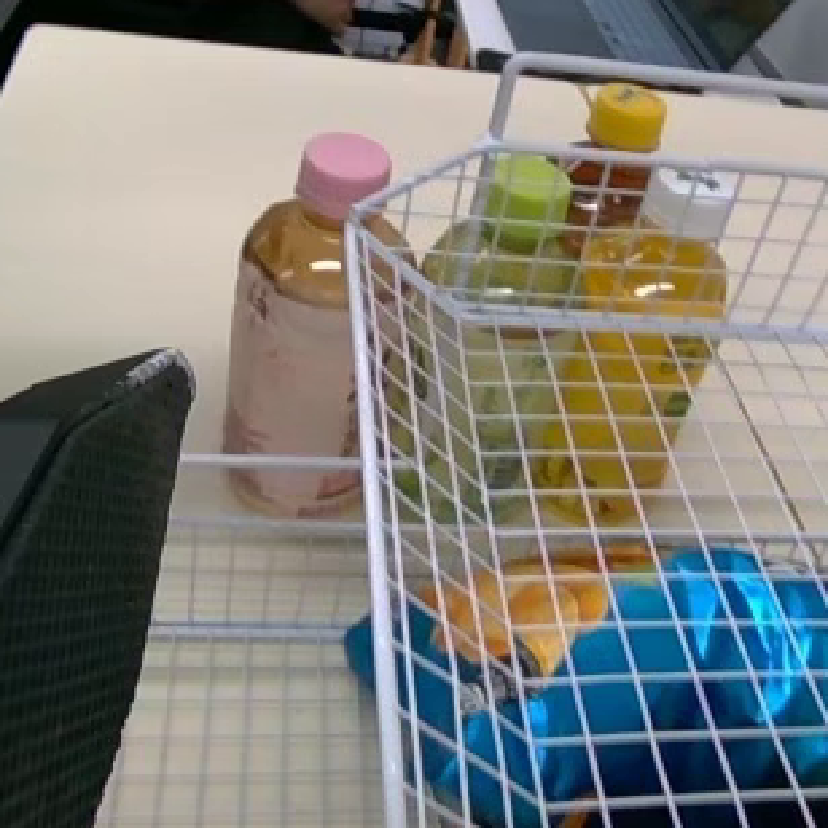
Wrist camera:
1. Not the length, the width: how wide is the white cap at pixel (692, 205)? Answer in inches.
1.2 inches.
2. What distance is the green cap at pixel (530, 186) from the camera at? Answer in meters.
0.340 meters.
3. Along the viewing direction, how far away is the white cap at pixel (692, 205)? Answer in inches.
13.9 inches.
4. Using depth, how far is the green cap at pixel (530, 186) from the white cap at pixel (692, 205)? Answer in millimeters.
57 millimeters.
